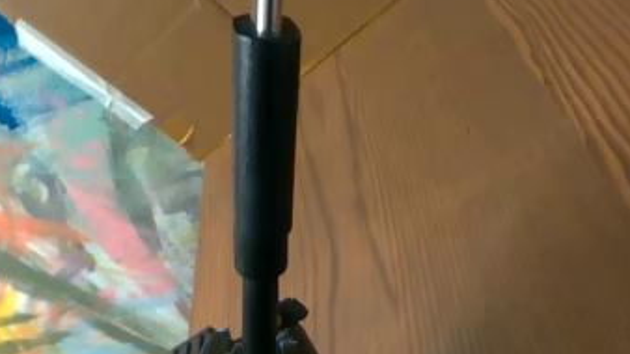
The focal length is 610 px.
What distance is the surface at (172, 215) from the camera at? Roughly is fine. 1029 mm
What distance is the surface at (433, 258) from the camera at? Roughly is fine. 501 mm
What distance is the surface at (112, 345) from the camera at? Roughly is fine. 1256 mm
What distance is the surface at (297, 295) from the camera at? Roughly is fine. 589 mm
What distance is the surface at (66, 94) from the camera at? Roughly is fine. 863 mm
